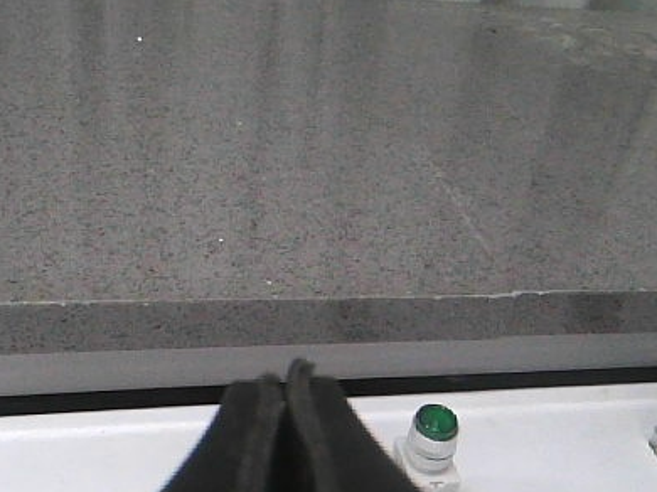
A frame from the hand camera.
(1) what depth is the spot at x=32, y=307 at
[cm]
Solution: Around 47.4 cm
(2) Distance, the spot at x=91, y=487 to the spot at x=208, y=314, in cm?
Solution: Around 12.4 cm
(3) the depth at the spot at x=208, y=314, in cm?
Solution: Around 50.7 cm
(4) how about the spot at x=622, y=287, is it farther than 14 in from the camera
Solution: Yes
